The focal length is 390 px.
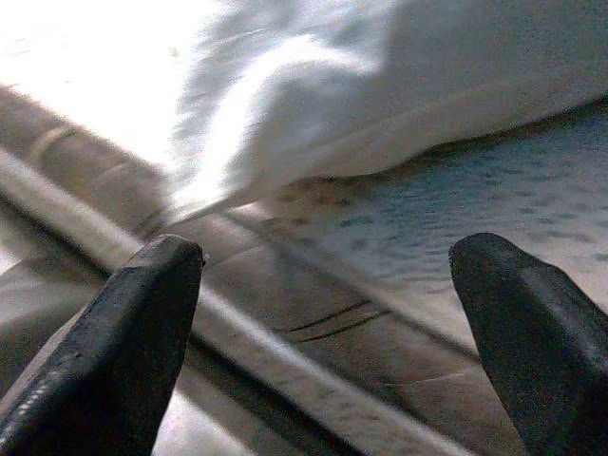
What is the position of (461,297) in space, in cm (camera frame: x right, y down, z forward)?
(4.1, 2.0, 10.1)

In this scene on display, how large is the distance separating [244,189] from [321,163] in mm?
33

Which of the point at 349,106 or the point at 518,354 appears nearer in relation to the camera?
the point at 518,354

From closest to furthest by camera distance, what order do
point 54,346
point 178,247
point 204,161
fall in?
point 54,346 → point 178,247 → point 204,161

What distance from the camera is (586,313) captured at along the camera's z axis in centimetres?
6.3

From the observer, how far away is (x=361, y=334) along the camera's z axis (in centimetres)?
18.6

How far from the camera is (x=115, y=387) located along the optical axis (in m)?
0.059

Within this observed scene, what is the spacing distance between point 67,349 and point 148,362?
1.4 centimetres

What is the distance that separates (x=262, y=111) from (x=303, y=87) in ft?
0.053

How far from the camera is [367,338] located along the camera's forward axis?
185 mm

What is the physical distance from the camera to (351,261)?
185mm

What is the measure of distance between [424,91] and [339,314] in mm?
108

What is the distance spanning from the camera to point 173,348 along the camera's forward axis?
0.268 feet

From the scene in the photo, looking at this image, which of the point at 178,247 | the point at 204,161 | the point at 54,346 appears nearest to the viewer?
the point at 54,346

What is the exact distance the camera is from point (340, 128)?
5.56 inches

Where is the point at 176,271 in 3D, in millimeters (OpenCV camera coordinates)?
(-26, 10, 80)

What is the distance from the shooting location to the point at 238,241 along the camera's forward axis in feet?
0.730

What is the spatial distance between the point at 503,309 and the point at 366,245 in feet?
0.369

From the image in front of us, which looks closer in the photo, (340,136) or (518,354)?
(518,354)

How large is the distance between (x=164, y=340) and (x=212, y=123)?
0.270ft

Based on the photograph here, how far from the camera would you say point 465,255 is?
9.6 cm

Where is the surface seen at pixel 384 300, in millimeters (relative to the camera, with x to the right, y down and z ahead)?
(36, 35, 174)

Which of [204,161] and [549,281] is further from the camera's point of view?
[204,161]
